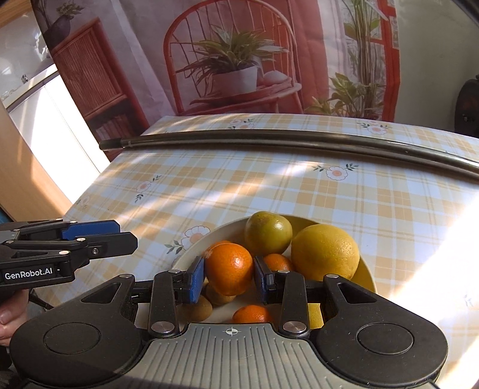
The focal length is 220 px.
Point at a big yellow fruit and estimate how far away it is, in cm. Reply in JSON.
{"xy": [321, 249], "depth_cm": 16.3}
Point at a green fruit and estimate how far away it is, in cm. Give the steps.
Pixel: (268, 232)
Endpoints: (244, 232), (292, 235)
Size in the image = sqrt((292 - 244)^2 + (235 - 232)^2) = 48 px
Physical size: about 4.5 cm
Depth = focal length * physical size / size in the image = 220 * 4.5 / 48 = 20.6 cm
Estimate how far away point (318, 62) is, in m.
0.60
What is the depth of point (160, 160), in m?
0.43
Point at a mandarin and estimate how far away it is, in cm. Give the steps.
Pixel: (228, 266)
Endpoints: (228, 243), (228, 296)
Size in the image = 296 - 243 = 53 px
Physical size: about 3.3 cm
Depth = focal length * physical size / size in the image = 220 * 3.3 / 53 = 13.7 cm
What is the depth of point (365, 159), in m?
0.29
